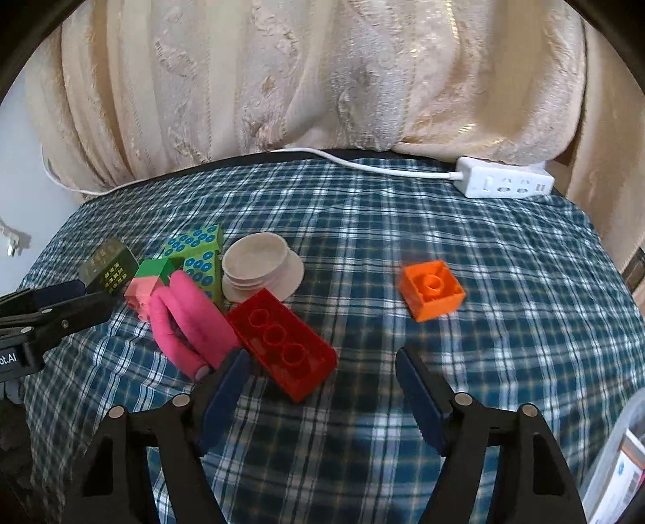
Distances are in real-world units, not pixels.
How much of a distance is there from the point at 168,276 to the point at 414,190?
26.6 centimetres

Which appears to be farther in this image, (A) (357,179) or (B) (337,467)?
(A) (357,179)

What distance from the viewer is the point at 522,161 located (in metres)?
0.210

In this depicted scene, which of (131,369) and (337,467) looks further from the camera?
(131,369)

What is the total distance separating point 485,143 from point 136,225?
0.480 metres

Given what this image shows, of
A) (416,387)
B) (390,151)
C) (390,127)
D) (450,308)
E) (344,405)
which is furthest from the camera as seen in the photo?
(390,151)

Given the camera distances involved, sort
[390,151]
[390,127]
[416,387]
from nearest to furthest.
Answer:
[416,387]
[390,127]
[390,151]

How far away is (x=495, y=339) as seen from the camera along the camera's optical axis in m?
0.134

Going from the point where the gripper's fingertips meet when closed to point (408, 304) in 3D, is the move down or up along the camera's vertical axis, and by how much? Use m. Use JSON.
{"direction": "up", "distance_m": 0.023}

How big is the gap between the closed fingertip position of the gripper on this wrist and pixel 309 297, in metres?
0.052

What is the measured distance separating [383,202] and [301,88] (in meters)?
0.201

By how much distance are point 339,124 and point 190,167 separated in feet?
0.995

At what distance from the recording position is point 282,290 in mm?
170

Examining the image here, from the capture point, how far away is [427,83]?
213 millimetres

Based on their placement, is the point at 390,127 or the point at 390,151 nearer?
the point at 390,127

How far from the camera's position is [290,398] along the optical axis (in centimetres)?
12.5

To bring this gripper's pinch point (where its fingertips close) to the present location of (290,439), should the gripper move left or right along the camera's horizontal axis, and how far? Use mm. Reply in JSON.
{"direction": "left", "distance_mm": 19}

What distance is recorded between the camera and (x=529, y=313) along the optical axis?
142mm

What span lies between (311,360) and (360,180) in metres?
0.238

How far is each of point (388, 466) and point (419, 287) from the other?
0.355 feet

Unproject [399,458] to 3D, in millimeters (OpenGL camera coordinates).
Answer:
(38, -88, -99)

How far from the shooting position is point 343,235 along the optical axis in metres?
0.214

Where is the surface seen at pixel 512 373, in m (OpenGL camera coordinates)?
(0.119, -0.057, -0.116)

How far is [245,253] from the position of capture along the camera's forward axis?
0.176 meters

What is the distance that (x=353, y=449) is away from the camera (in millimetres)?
105

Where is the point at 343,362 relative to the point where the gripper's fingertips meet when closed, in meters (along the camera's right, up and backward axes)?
(0.010, -0.009, -0.009)

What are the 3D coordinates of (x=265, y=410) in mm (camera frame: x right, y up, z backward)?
(-32, -70, -122)
